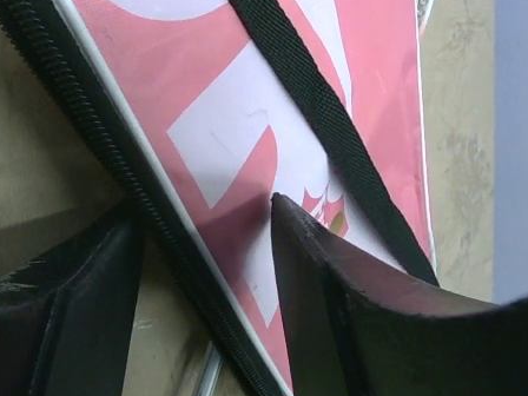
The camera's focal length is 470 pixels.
The black strap at column 282, row 37 sits 7.1cm from the gripper's fingertips.
